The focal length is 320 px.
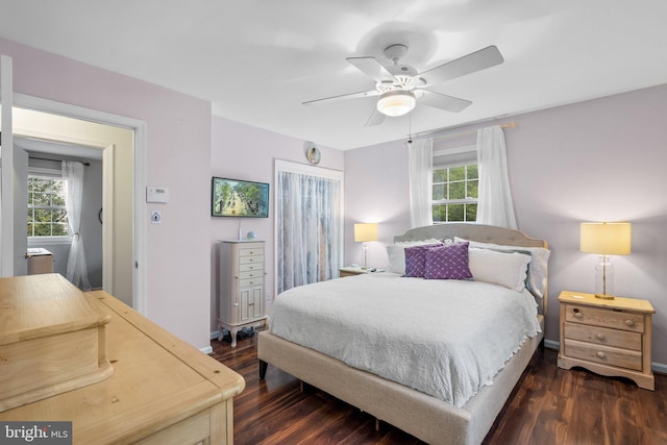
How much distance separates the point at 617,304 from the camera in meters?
2.59

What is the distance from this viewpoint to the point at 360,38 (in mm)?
2025

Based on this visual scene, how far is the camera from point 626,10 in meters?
1.77

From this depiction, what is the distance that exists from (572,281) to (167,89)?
166 inches

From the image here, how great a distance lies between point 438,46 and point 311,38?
0.85m

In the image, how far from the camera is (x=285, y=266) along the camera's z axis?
4.37 m

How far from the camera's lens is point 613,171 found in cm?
293

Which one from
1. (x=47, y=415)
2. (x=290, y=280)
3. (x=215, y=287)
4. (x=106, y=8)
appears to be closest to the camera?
(x=47, y=415)

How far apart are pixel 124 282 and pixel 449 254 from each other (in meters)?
3.54

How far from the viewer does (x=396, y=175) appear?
179 inches

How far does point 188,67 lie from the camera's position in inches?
95.3

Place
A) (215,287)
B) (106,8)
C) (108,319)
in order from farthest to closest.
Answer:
1. (215,287)
2. (106,8)
3. (108,319)

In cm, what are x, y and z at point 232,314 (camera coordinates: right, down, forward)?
(-107, 97, 338)

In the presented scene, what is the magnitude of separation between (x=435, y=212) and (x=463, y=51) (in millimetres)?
2284

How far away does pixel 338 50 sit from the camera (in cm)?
217

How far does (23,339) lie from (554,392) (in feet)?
10.2

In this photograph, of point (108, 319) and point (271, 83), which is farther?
point (271, 83)

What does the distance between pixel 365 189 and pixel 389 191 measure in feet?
1.44

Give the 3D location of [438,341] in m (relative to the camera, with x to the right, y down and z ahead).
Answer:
(0.56, 0.63, 1.69)

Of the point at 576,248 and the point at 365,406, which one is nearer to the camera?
the point at 365,406

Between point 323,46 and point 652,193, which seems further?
point 652,193

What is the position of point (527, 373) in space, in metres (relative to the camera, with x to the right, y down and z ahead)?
(1.67, 1.30, 2.73)

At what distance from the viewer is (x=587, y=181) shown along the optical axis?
3.06 metres
